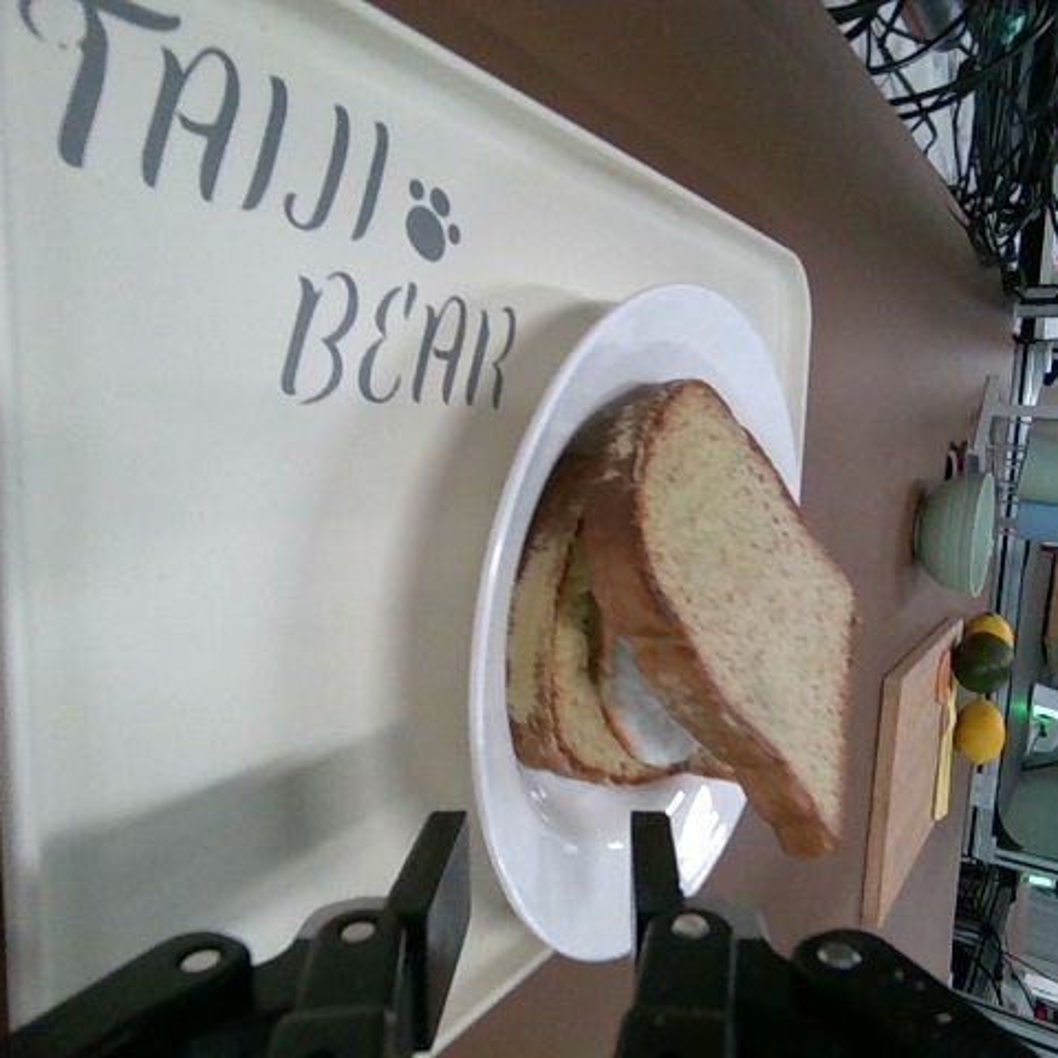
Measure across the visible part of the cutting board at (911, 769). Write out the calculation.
Actual size ≈ 25.5 cm
Endpoints: (900, 890), (923, 639)
Apparent size = √((923 - 900)² + (890 - 639)²) = 252 px
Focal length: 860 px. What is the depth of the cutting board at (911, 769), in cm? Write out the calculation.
Distance = focal length · actual size / apparent size = 860 · 25.5 / 252 = 87.0 cm
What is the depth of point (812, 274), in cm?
47.5
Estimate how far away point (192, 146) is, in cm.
16.1
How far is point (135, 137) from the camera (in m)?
0.152
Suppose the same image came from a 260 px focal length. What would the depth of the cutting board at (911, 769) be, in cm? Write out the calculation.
Distance = focal length · actual size / apparent size = 260 · 25.5 / 252 = 26.3 cm
